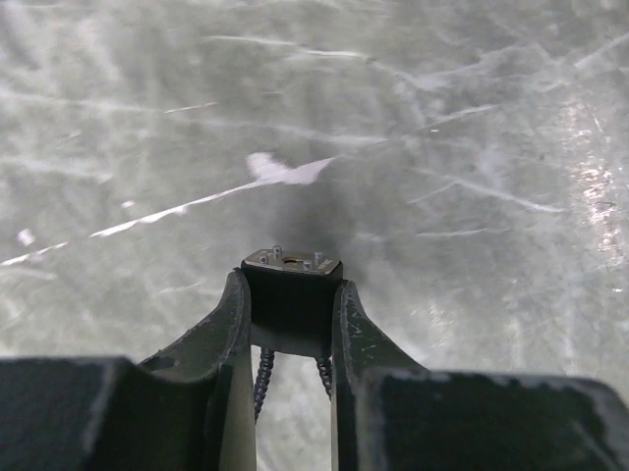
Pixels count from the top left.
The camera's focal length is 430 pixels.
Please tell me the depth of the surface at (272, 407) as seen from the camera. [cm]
19.5 centimetres.

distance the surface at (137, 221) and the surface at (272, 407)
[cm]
10.4 centimetres.

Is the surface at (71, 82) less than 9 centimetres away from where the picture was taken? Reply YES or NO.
NO.

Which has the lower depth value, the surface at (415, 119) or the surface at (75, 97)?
The surface at (415, 119).

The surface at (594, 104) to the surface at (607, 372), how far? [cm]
9.8 centimetres.

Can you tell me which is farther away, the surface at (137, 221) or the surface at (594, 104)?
The surface at (137, 221).

